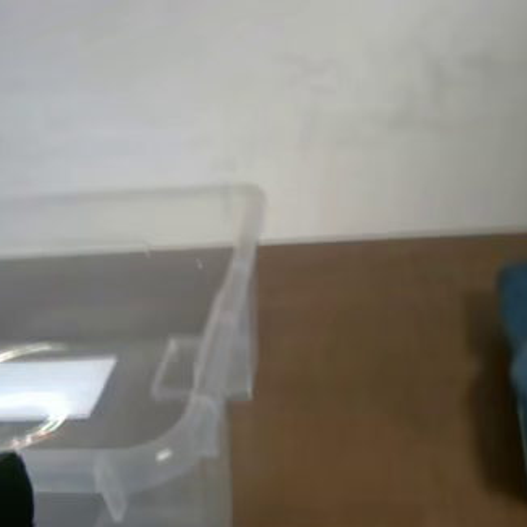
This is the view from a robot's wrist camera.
* **sideways offset of the container at (23, 324) from fingertips (centimetres; use signs: + is left):** 23
* **the container at (23, 324) along-axis offset from fingertips (centimetres):** 33
